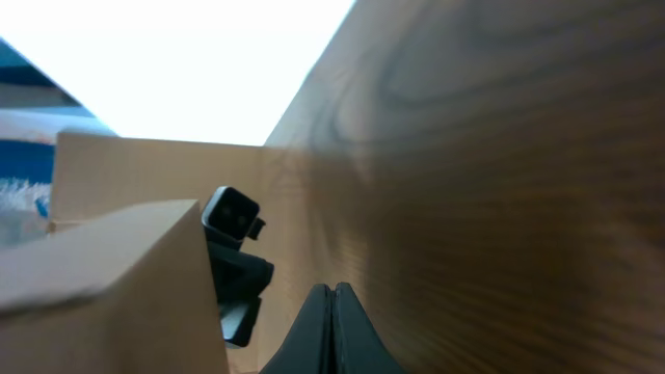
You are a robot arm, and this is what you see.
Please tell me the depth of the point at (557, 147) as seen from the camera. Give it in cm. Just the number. 11.4
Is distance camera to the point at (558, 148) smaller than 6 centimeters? no
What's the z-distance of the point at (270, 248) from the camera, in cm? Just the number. 72.4
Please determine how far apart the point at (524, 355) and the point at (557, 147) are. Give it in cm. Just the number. 7.7
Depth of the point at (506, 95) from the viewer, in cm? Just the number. 13.5
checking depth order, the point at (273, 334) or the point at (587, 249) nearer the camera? point at (587, 249)
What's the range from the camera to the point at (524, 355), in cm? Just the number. 12.3
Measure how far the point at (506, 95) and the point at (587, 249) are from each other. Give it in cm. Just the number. 6.6
